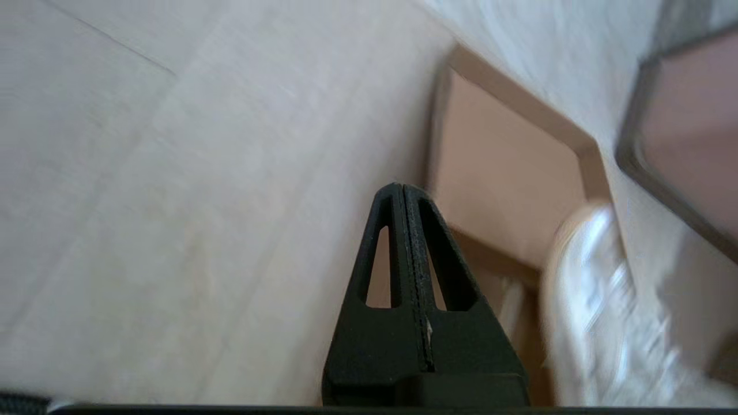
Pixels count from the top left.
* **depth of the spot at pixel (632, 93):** 78.2 centimeters
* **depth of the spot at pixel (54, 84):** 39.6 centimeters
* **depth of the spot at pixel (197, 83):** 45.5 centimeters
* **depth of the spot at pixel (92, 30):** 41.3 centimeters
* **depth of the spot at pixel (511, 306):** 60.4 centimeters
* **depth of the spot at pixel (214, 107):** 46.1 centimeters
